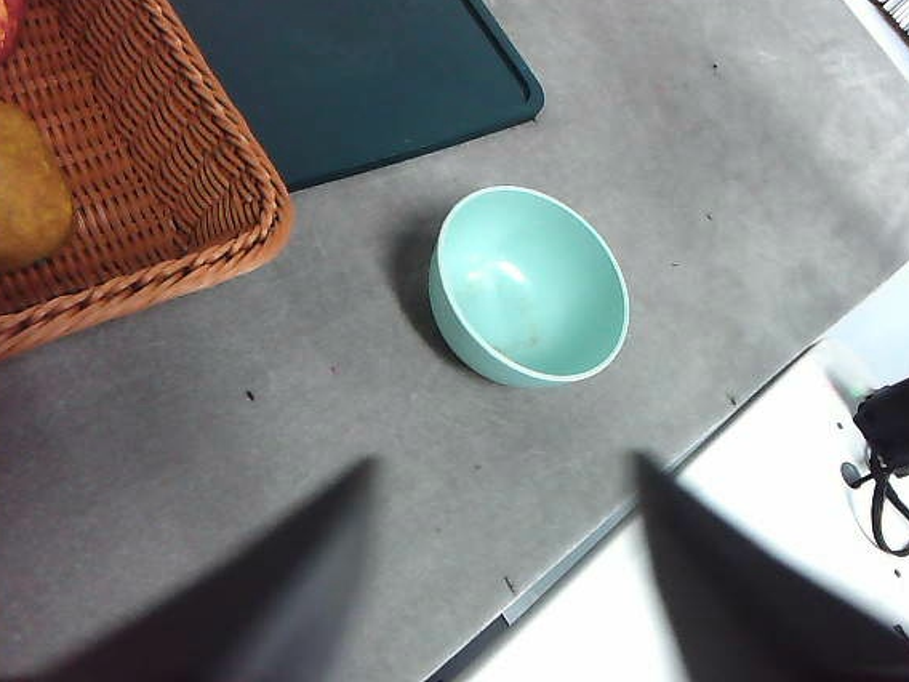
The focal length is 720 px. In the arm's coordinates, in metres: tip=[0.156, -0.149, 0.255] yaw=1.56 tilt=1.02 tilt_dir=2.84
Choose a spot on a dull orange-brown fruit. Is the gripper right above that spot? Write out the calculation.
Dull orange-brown fruit: pixel (26, 224)
Spot straight below the gripper: (267, 668)
Error right in the image ≈ -0.129 m
Error up in the image ≈ 0.144 m
Image right, in the arm's axes = (cos(yaw), sin(yaw)) = (cos(1.56), sin(1.56)) = (0.011, 1.000)
Image up, in the arm's axes = (-sin(yaw), cos(yaw)) = (-1.000, 0.011)
Move = error right · image right + error up · image up = -0.129 · (0.011, 1.000) + 0.144 · (-1.000, 0.011) = (-0.145, -0.127) m
Target = tip + move = (0.156, -0.149) + (-0.145, -0.127) = (0.011, -0.276) m
Length of the move = √((-0.145)² + (-0.127)²) = 0.193 m
Lined up (within 0.02 m)? 0.193 ≥ 0.02, so no
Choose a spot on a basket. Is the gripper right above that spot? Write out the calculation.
Basket: pixel (183, 205)
Spot straight below the gripper: (267, 668)
Error right in the image ≈ -0.080 m
Error up in the image ≈ 0.196 m
Image right, in the arm's axes = (cos(yaw), sin(yaw)) = (cos(1.56), sin(1.56)) = (0.011, 1.000)
Image up, in the arm's axes = (-sin(yaw), cos(yaw)) = (-1.000, 0.011)
Move = error right · image right + error up · image up = -0.080 · (0.011, 1.000) + 0.196 · (-1.000, 0.011) = (-0.197, -0.078) m
Target = tip + move = (0.156, -0.149) + (-0.197, -0.078) = (-0.041, -0.227) m
Length of the move = √((-0.197)² + (-0.078)²) = 0.212 m
Lined up (within 0.02 m)? 0.212 ≥ 0.02, so no
